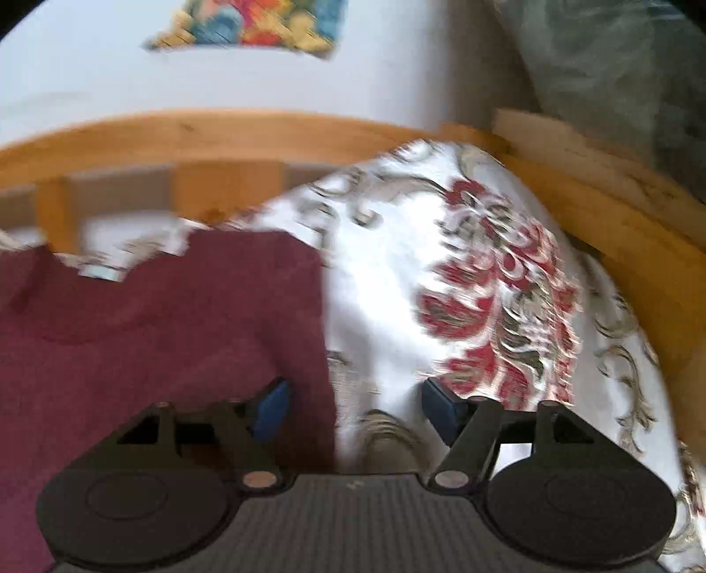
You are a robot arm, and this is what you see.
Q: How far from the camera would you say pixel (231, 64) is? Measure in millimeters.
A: about 292 millimeters
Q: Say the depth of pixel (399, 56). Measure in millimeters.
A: about 341 millimeters
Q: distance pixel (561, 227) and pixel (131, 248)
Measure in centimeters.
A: about 43.8 centimeters
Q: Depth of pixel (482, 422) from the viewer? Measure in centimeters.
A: about 8.0 centimeters
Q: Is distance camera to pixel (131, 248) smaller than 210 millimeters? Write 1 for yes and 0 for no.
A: 0
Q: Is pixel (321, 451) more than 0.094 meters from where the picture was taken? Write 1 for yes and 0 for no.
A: 1
